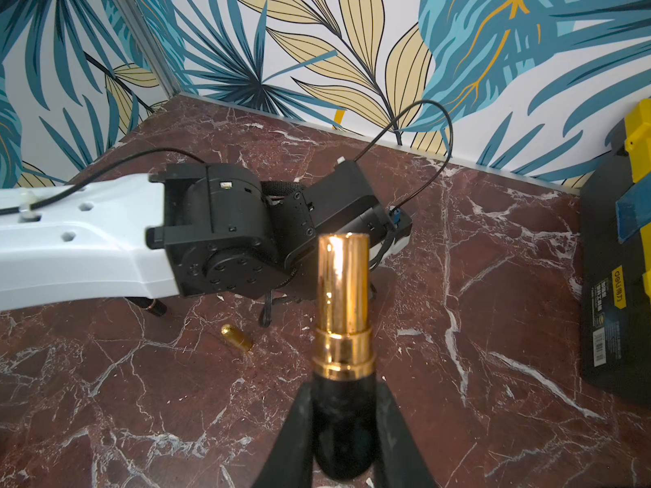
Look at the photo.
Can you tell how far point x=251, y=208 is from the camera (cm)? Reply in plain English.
The range from the camera to point x=251, y=208 is 18.8 centimeters.
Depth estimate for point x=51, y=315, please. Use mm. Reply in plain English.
Measured from the camera, point x=51, y=315 is 455 millimeters away.
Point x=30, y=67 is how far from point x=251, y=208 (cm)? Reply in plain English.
The 3D distance between point x=251, y=208 and point x=30, y=67 comes to 71.8 centimeters.
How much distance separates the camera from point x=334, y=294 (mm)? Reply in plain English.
From where the picture was taken, point x=334, y=294 is about 77 millimeters away.
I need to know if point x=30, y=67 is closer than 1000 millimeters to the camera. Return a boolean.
True
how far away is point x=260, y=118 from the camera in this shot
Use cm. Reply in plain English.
Point x=260, y=118 lies at roughly 68.1 centimeters from the camera.
